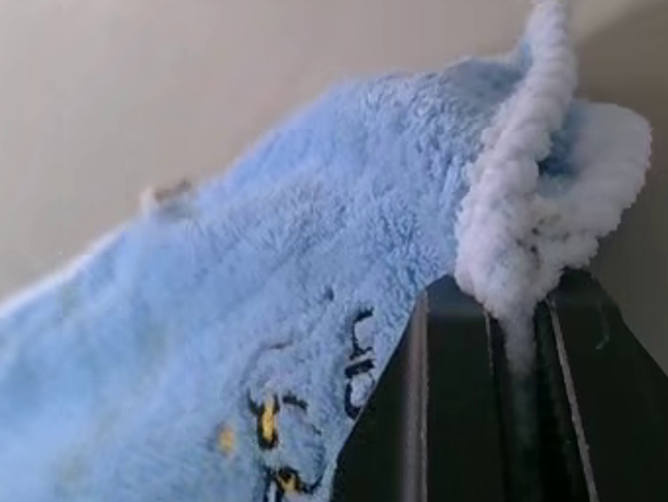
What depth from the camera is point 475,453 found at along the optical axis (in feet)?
0.206

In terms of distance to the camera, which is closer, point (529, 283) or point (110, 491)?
point (529, 283)

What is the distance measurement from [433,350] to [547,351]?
0.035ft

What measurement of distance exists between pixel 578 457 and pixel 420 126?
0.069 m

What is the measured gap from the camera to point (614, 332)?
7.1cm

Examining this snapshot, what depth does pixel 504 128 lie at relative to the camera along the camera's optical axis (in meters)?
0.102

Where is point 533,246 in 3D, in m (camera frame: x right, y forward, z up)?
(0.022, 0.083, 0.001)

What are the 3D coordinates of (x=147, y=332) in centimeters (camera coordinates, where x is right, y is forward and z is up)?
(-4.7, 20.8, -2.1)

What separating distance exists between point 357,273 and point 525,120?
0.142 ft

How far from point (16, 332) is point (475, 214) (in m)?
0.232

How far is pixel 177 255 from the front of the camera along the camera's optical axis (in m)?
0.193

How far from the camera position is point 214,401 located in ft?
0.518

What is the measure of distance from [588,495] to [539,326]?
0.019m

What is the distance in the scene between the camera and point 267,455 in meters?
0.140

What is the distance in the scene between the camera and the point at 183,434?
0.164 meters

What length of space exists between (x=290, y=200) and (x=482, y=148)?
5.5 cm

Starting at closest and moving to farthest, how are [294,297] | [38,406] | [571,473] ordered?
[571,473]
[294,297]
[38,406]

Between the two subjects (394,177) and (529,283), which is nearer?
(529,283)

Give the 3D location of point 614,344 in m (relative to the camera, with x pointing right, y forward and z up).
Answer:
(0.026, 0.070, -0.009)

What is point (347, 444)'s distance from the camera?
0.069m

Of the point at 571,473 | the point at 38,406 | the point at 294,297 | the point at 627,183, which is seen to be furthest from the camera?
the point at 38,406

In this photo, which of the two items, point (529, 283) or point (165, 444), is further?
point (165, 444)

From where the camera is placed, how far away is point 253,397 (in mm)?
146
